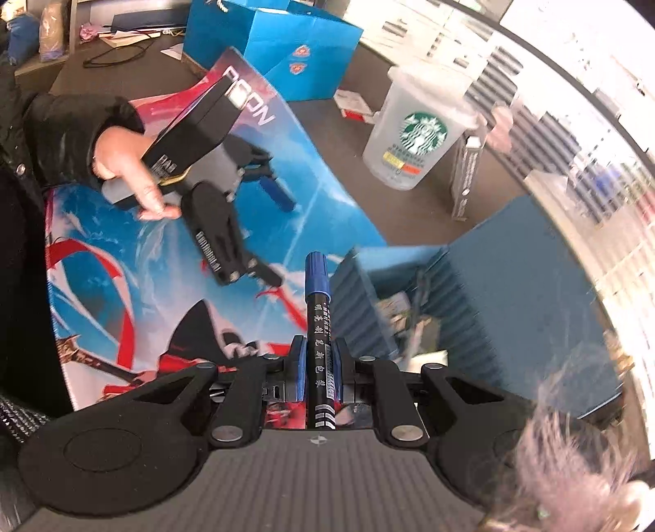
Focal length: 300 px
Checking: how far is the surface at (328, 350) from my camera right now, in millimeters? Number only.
115
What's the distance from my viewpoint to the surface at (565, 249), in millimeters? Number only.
202
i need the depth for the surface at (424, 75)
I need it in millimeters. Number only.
412
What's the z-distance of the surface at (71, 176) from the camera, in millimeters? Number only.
238
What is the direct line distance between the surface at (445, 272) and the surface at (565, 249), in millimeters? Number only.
124
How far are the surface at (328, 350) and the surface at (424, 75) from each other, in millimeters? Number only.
498
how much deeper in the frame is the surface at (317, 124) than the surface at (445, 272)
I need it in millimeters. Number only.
249
